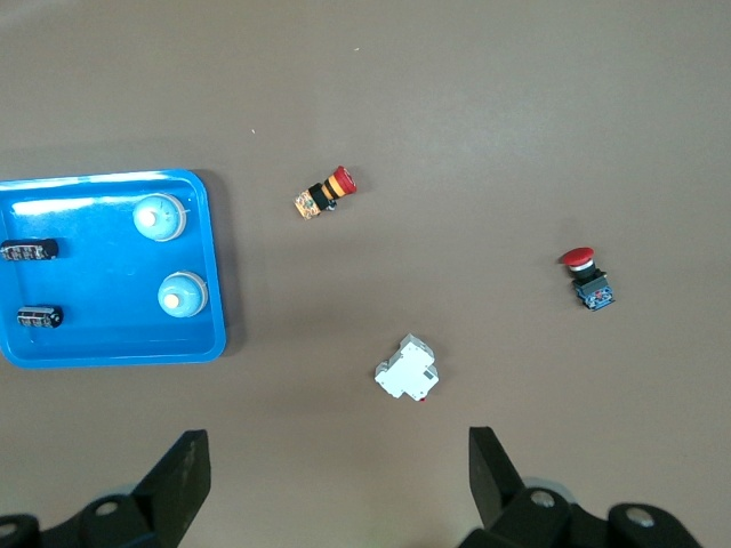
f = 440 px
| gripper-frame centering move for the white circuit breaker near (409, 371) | Right 7.0 centimeters, down 11.7 centimeters |
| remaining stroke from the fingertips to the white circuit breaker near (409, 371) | 41.5 centimeters |
